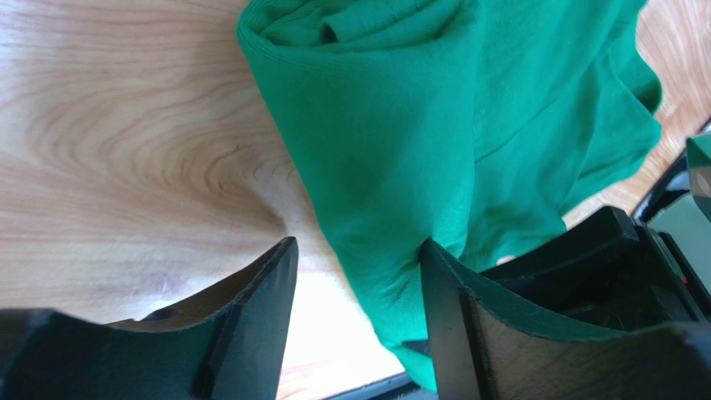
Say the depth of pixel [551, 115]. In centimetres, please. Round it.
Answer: approximately 20 cm
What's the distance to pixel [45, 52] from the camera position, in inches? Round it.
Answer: approximately 3 in
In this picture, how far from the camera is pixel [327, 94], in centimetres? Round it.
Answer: approximately 12 cm
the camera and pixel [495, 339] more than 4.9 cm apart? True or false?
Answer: true
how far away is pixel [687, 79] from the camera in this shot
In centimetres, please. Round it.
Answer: approximately 32 cm
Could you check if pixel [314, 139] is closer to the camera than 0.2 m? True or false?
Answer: true
